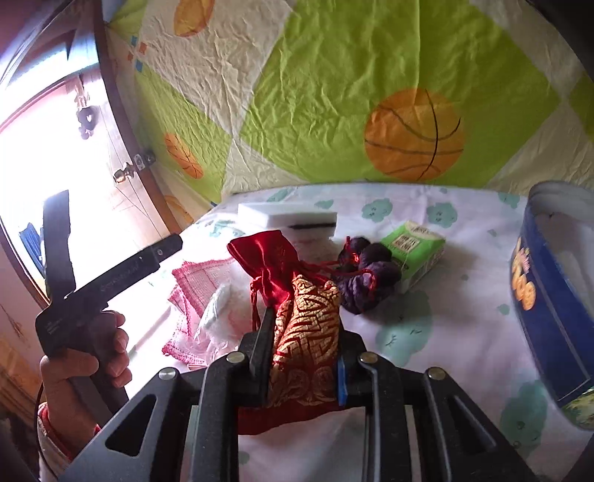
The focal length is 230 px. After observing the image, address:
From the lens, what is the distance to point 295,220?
0.181 meters

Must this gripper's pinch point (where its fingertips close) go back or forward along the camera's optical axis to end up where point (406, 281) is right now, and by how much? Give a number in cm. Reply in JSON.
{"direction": "forward", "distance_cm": 3.9}

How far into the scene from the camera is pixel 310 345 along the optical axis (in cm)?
8.4

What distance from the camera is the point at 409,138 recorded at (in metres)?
0.254

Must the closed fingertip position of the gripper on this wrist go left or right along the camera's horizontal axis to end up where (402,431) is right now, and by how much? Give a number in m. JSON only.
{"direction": "right", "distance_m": 0.026}

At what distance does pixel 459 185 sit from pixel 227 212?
449 mm

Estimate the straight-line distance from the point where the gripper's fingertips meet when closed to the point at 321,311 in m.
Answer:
0.036

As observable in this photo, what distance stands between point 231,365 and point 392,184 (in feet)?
1.154

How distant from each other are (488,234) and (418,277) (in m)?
0.120

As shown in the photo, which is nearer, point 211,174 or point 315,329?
point 315,329

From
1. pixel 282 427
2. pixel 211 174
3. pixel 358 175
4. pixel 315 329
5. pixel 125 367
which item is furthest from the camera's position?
pixel 211 174

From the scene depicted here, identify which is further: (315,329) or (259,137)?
(259,137)

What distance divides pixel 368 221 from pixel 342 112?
160 millimetres

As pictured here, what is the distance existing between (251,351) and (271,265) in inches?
2.05

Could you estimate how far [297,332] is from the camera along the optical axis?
0.088m

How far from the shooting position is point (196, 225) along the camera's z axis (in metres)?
0.471

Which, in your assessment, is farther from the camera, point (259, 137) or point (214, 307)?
point (259, 137)

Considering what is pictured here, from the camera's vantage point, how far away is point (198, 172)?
55.7 centimetres

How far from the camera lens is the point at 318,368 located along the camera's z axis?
80 millimetres

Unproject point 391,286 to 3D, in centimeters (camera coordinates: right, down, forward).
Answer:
(6.7, 2.2, 15.4)

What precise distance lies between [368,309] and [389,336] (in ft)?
0.103

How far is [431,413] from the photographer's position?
4.9 centimetres

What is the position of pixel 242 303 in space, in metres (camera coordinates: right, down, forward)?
(-0.042, 0.035, 0.161)

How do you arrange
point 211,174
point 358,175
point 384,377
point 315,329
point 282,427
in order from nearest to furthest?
point 384,377
point 315,329
point 282,427
point 358,175
point 211,174

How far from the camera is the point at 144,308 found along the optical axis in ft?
0.909

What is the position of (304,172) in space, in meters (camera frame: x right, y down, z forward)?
(0.008, -0.150, 0.397)

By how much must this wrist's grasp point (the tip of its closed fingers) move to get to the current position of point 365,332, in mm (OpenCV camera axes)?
(49, 23, 35)
